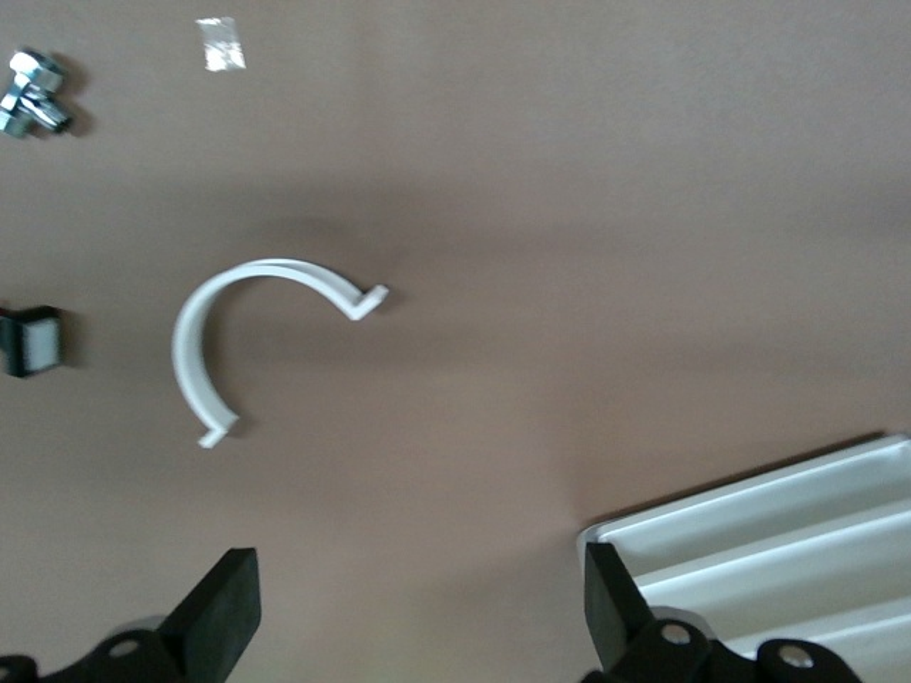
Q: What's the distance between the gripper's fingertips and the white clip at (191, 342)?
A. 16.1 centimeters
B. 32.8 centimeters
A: B
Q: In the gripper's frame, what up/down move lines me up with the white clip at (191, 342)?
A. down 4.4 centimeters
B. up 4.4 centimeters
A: B
